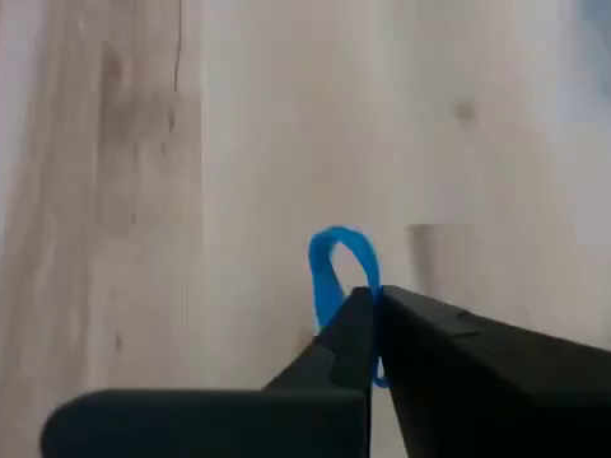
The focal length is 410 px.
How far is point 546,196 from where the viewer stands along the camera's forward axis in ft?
0.633

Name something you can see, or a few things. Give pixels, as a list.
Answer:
- bright blue band (339,274)

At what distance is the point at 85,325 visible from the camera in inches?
6.39

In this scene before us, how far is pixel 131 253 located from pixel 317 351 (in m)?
0.124

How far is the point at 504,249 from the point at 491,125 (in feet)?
0.210

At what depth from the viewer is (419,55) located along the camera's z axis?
207 millimetres

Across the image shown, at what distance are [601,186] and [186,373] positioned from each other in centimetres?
21.3

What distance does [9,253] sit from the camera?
0.167 metres

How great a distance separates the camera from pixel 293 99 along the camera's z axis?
0.194 meters

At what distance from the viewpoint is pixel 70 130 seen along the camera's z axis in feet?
0.597

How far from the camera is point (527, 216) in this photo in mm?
189

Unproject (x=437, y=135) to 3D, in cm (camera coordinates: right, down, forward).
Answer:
(6.4, -4.5, 19.6)

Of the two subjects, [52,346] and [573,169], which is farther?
[573,169]

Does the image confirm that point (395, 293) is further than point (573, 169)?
No

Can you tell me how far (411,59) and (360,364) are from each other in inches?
7.22

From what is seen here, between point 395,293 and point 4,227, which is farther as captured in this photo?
point 4,227

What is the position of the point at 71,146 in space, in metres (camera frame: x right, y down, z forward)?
(-0.098, -0.035, 0.180)

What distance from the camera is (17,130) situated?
18.0 cm
